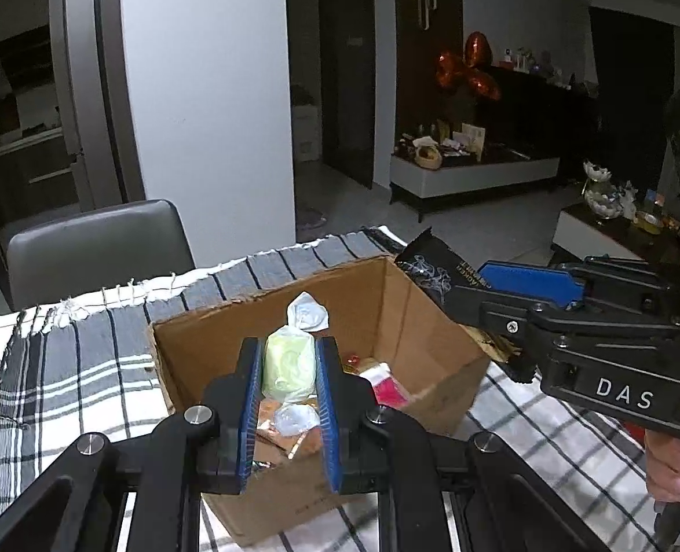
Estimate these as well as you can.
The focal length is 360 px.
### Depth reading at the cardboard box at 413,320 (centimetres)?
34.9 centimetres

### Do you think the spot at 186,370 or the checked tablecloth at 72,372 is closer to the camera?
the spot at 186,370

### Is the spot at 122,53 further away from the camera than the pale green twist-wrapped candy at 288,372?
yes

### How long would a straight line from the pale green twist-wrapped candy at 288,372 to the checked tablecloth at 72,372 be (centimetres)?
42.5 centimetres

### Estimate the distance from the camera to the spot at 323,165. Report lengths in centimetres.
350.6 centimetres

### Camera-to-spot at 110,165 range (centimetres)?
111.4 centimetres

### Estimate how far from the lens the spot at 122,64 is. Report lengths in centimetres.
87.1 centimetres

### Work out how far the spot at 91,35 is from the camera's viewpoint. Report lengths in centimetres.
81.6 centimetres

